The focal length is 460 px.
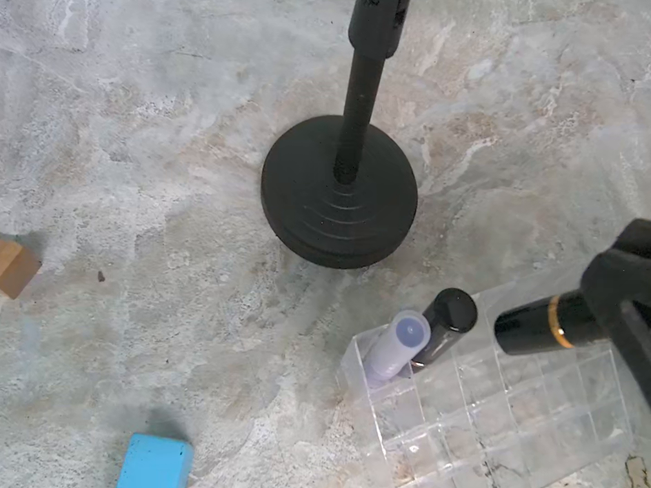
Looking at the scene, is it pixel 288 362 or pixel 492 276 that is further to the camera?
pixel 492 276

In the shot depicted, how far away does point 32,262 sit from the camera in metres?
0.281

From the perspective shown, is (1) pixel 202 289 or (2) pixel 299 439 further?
(1) pixel 202 289

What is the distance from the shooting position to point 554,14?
1.511ft

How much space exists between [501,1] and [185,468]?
0.464 m

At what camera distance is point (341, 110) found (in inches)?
14.69

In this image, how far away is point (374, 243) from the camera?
31.0cm

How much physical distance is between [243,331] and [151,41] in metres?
0.232

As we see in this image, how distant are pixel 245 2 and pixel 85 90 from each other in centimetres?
15.0

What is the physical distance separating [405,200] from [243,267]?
12.0 centimetres

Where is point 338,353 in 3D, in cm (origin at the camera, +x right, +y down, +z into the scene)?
(0.8, 6.6, 29.0)

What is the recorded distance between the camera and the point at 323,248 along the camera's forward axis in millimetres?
306

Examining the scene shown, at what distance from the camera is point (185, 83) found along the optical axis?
36.4 centimetres

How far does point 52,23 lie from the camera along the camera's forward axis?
37.1 centimetres

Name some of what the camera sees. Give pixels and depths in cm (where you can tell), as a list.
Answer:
- counter (52, 66): 35.4 cm
- microphone stand (338, 211): 31.2 cm
- organizer (487, 424)

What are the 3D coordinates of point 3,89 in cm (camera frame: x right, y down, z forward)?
(-22.3, -9.9, 34.0)

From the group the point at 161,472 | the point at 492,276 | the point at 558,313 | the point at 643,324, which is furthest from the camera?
the point at 492,276

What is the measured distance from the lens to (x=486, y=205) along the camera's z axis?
354 mm
